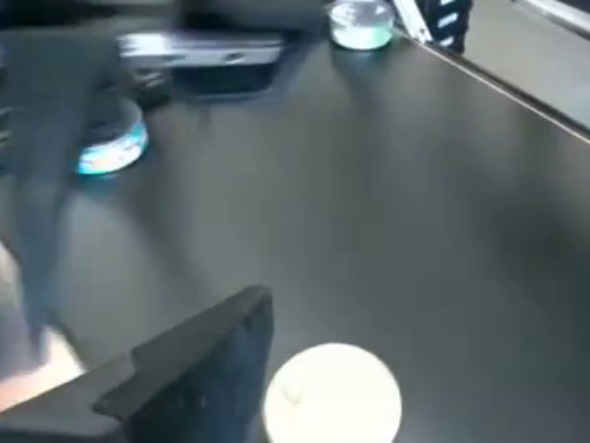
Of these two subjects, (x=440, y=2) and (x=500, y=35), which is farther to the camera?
(x=500, y=35)

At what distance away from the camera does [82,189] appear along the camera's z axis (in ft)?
1.789

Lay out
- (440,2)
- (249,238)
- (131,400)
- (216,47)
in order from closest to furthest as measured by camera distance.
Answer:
1. (131,400)
2. (216,47)
3. (249,238)
4. (440,2)

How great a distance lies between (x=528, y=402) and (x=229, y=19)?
0.344 metres

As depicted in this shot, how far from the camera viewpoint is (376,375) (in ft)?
1.154

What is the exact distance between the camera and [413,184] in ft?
1.721

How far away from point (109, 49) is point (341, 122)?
0.472m

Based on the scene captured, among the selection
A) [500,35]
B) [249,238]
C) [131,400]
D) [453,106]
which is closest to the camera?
[131,400]

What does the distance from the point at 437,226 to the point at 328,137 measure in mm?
162

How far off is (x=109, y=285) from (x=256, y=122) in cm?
23.2

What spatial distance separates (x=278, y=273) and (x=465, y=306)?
0.158 metres

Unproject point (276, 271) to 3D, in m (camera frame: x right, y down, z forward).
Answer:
(-0.013, 0.042, 0.466)

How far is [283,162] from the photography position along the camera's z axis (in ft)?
1.823

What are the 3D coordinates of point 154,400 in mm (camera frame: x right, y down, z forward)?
(-16, 21, 67)

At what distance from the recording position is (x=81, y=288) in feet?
1.541

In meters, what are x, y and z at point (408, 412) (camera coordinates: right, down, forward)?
(0.081, 0.135, 0.376)

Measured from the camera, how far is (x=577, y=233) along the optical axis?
0.469m

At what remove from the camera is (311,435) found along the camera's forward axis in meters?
0.329

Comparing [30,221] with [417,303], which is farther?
[417,303]

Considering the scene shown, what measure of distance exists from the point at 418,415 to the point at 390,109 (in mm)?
351

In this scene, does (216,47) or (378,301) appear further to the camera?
(378,301)

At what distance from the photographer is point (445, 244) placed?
0.472 meters

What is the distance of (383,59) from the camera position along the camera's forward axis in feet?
2.208
